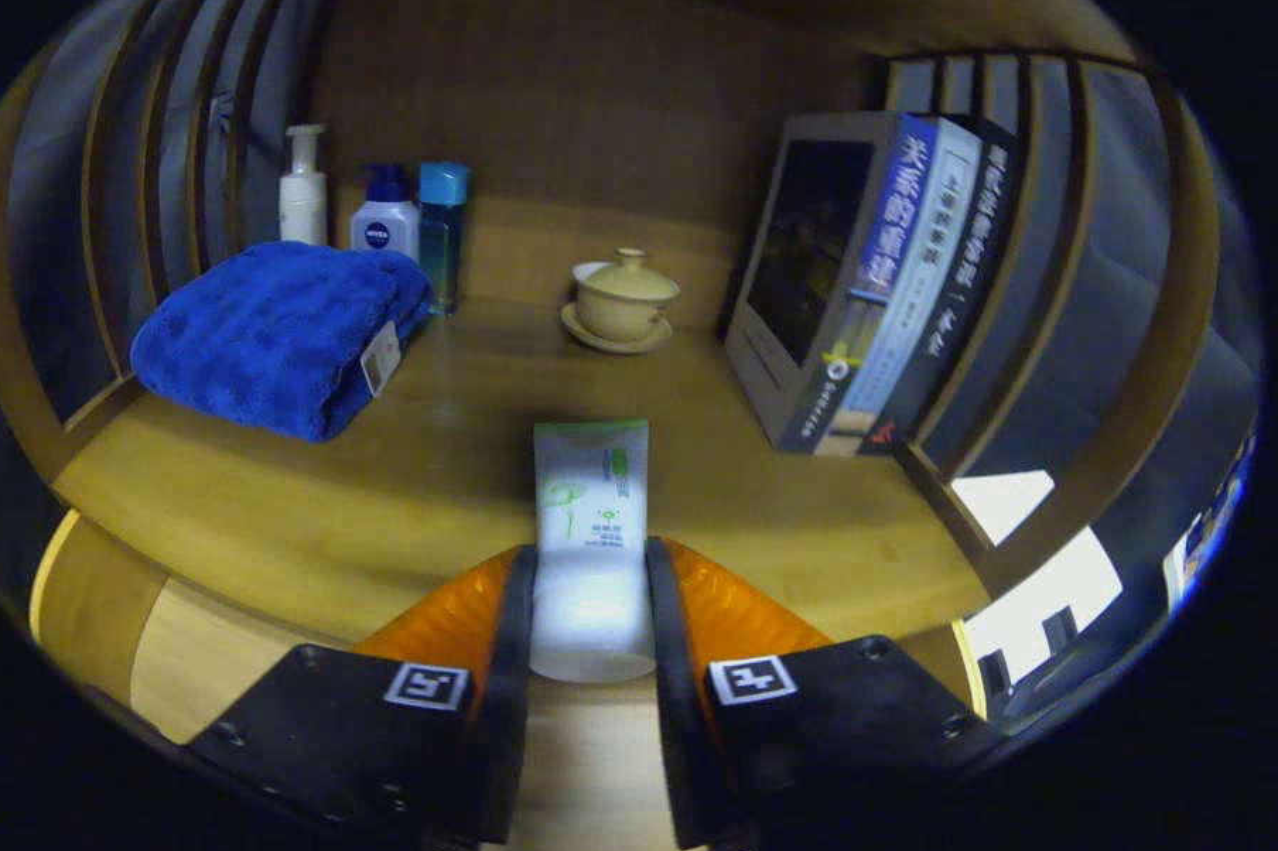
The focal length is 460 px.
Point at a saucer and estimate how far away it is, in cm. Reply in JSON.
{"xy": [588, 338], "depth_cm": 37.6}
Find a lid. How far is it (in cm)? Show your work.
Position in the image: (619, 279)
Edges: (599, 267), (673, 282)
Apparent size = sqrt((673 - 599)^2 + (282 - 267)^2) = 76 px
Real size: about 6.1 cm
Depth = focal length * real size / apparent size = 460 * 6.1 / 76 = 36.9 cm
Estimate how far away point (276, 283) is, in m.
0.272
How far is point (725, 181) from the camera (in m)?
0.397
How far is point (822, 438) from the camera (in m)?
0.286
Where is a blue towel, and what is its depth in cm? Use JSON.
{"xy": [249, 345], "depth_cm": 21.5}
